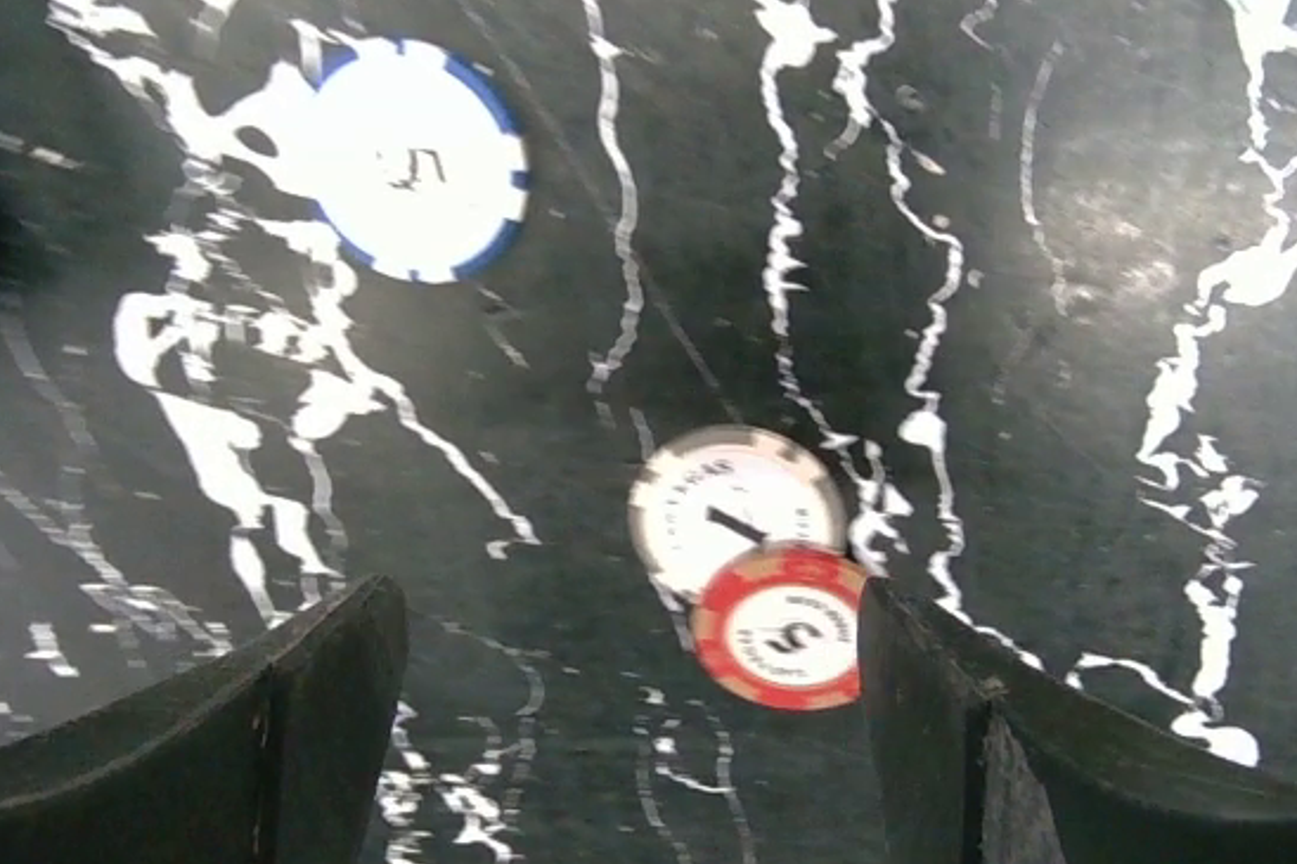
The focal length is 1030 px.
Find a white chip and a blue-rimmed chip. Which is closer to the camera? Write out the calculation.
White chip: at (727, 500), depth ~ 19.1 cm
Blue-rimmed chip: at (422, 159), depth ~ 17.1 cm
Depths: 17.1 < 19.1
Closer to the camera: blue-rimmed chip
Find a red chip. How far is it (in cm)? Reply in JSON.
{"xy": [777, 628], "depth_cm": 19.9}
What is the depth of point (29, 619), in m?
0.24
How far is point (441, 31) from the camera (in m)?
0.16
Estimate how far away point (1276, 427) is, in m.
0.17
